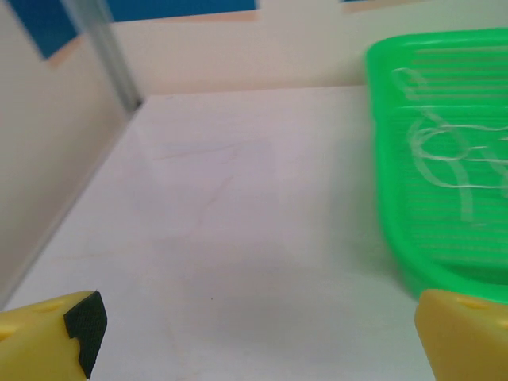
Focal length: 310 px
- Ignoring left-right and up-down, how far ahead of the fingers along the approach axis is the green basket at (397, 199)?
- 14.2 cm.
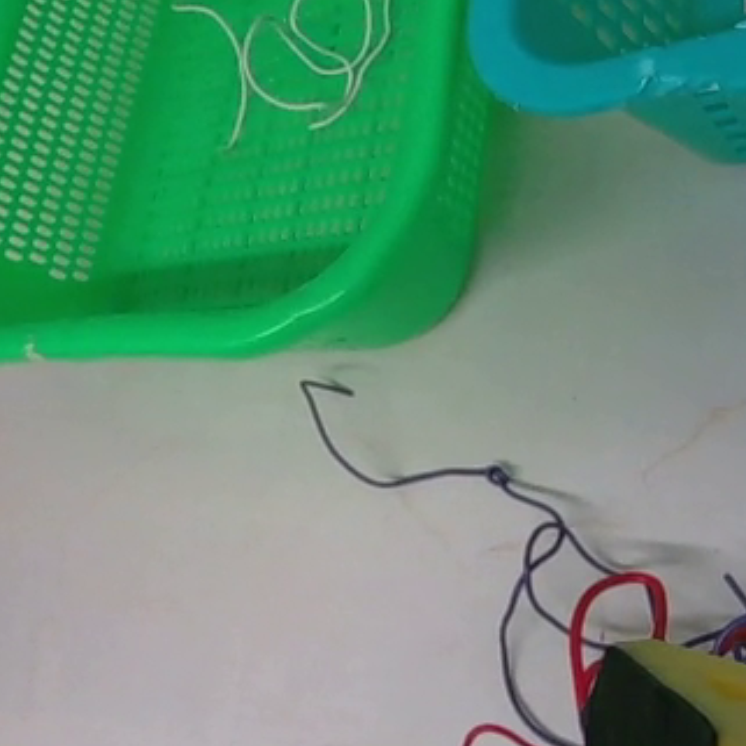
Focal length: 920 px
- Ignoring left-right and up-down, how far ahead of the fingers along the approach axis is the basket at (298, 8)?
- 40.4 cm.
